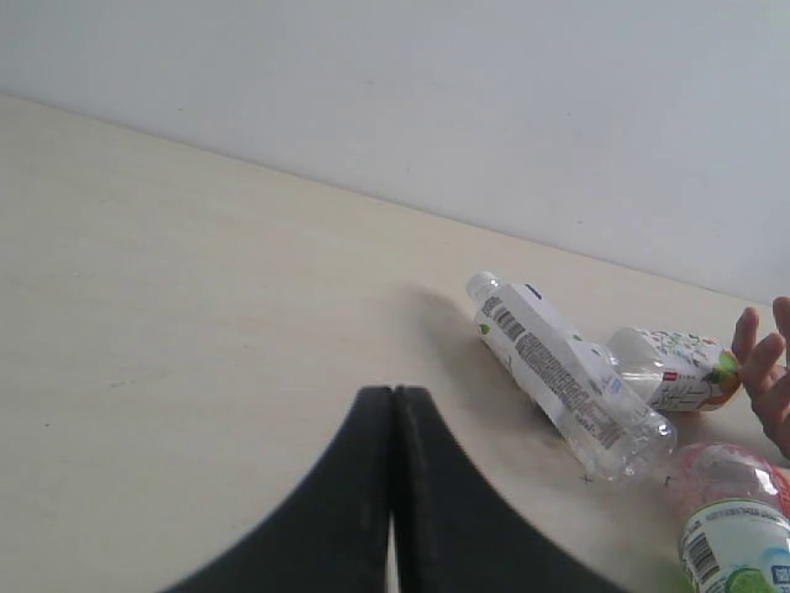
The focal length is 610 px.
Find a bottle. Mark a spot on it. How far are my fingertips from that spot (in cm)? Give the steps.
Where the fingertips would meet: at (401, 430), depth ≈ 12.0 cm
Bottle: at (612, 431), depth ≈ 40.9 cm
Forward = object depth - fingertip depth = 40.9 - 12.0 = 28.9 cm
Right of the fingertips ≈ 14.5 cm
Down from the fingertips ≈ 7.7 cm
Total distance = √(forward² + right² + down²) = √(28.9² + 14.5² + 7.7²) = 33.2 cm
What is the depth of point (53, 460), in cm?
30.2
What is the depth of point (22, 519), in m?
0.273
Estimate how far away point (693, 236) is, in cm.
82.1
